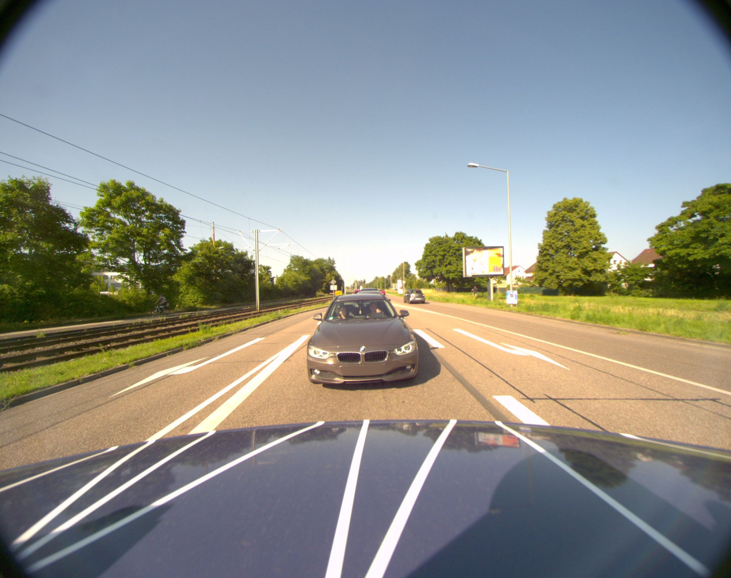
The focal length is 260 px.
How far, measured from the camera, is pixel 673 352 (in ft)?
21.5

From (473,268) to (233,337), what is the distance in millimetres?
21009

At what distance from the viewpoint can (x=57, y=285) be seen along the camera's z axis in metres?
16.9

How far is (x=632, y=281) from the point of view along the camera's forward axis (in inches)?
1384

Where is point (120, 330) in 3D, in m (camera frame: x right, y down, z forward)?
(-12.88, 2.03, 13.42)

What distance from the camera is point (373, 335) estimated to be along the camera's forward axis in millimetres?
4253

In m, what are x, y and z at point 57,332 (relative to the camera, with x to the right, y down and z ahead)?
(-16.00, 2.12, 13.26)

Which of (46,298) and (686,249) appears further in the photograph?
(686,249)

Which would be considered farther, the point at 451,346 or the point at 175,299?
the point at 175,299

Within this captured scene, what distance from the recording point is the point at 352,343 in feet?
13.0

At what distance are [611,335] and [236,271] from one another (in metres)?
37.8

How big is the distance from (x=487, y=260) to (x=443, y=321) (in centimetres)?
1440

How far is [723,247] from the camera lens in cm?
2050

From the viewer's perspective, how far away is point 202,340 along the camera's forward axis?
913 cm

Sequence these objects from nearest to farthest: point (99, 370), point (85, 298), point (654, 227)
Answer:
point (99, 370) → point (85, 298) → point (654, 227)

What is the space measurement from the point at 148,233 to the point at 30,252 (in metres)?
6.63

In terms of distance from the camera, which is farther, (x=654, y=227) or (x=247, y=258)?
(x=247, y=258)

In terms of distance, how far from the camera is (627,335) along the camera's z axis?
8.76m

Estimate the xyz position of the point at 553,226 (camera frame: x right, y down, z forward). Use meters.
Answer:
(29.15, -10.23, 40.10)

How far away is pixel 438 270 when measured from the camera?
5859 cm

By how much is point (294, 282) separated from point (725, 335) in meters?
59.9

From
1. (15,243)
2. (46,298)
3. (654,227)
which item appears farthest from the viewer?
(654,227)

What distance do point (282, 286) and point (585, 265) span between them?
52.3 meters
